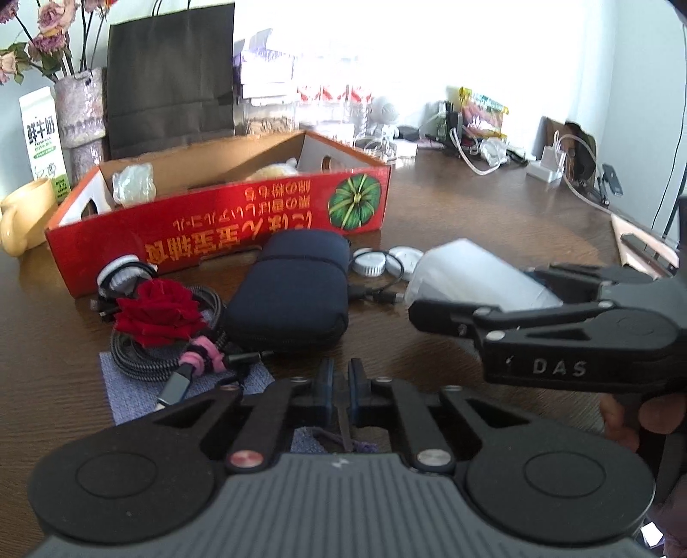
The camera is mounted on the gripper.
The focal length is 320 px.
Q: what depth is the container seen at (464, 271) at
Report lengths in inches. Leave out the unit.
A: 6.7
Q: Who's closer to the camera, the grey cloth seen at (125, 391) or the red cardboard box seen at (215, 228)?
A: grey cloth
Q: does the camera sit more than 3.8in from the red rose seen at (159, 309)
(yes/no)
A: Yes
